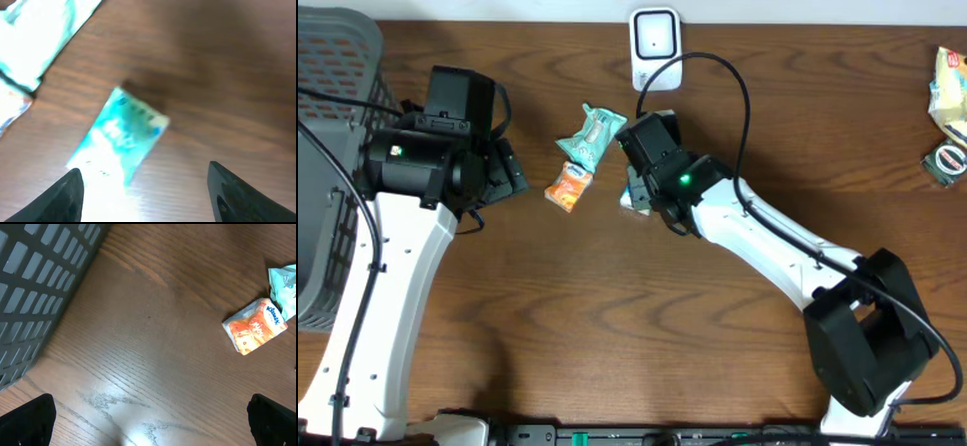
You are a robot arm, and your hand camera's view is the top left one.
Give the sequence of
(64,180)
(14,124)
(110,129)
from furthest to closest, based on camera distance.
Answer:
(14,124), (110,129), (64,180)

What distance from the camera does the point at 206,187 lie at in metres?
0.184

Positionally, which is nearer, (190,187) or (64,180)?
(64,180)

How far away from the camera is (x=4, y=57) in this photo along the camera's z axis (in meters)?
0.159

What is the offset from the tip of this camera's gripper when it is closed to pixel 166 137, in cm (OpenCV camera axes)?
(2.1, -1.0, 9.1)

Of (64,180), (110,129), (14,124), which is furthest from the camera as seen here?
(14,124)

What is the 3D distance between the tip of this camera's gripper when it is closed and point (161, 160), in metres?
0.091

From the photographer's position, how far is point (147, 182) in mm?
182

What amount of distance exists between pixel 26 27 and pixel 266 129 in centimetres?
22.7

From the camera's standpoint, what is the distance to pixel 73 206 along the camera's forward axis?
0.275 ft

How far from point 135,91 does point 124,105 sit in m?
0.028

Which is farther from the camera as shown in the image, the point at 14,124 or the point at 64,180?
the point at 14,124

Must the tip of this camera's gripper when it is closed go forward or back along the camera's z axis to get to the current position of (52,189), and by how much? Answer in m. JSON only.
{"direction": "back", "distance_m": 0.022}

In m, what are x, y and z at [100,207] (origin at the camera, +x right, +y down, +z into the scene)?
(-0.043, 0.086, 0.178)

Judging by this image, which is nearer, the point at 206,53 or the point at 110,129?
the point at 110,129

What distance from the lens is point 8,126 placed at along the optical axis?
0.181 m

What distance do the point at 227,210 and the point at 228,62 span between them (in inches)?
5.91

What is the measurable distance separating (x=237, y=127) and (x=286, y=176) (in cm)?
6.2

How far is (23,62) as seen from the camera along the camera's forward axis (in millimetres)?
161

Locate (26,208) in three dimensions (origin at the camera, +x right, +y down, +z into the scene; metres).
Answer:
(-0.038, 0.031, 0.061)

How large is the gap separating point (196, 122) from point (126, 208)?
101mm

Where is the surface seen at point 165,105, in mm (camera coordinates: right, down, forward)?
(16, -5, 189)

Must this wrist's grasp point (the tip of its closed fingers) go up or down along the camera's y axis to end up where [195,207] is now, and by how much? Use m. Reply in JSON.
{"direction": "down", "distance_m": 0.052}

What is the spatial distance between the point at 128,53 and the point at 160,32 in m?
0.038

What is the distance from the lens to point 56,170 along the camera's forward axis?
179 millimetres

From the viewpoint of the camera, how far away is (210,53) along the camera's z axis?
195mm

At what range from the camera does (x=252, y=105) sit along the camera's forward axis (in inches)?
7.58
